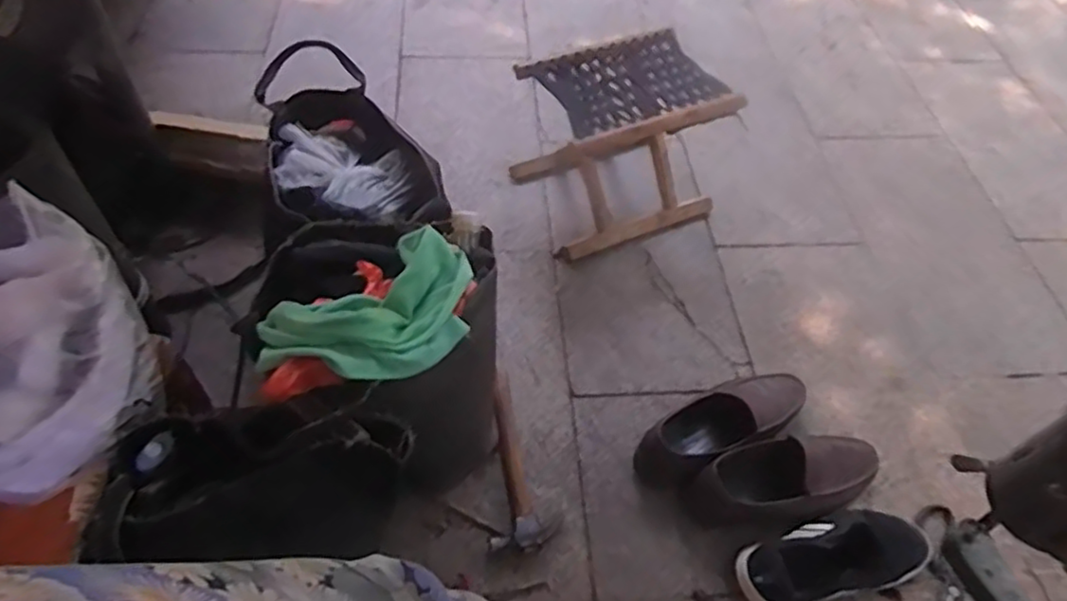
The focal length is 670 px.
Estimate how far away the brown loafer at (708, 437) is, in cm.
95.0
